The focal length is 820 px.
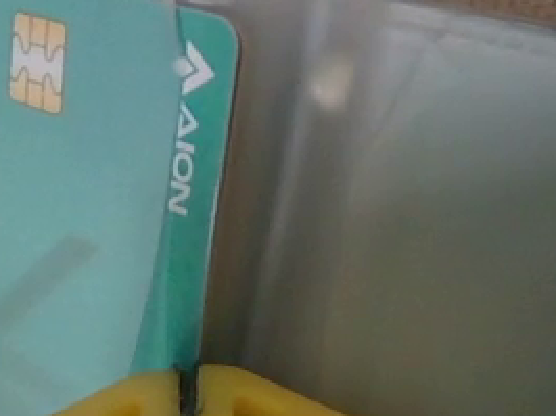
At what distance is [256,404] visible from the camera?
84mm

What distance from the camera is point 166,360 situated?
9.8cm

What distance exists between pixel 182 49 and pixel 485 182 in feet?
0.110

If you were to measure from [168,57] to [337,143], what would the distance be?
20 millimetres

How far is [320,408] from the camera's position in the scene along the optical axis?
8.3 cm

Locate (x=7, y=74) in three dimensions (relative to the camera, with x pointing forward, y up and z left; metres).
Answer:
(0.097, 0.016, 0.033)

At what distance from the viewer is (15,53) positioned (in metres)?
0.095

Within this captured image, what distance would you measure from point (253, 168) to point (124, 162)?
15 mm

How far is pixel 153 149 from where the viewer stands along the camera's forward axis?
9.1cm

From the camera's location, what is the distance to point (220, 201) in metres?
0.094

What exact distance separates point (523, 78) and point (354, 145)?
0.060ft

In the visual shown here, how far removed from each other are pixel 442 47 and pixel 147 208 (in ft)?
0.121

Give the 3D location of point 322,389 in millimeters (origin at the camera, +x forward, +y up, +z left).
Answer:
(98, -20, -5)

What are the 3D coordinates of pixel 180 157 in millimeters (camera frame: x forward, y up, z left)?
(89, 6, 11)

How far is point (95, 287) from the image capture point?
3.93 inches

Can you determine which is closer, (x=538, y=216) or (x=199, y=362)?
(x=538, y=216)

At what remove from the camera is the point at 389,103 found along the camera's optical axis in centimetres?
8.4

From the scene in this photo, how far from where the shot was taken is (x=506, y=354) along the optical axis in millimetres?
86

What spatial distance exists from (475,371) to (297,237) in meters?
0.023

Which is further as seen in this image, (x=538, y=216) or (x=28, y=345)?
(x=28, y=345)
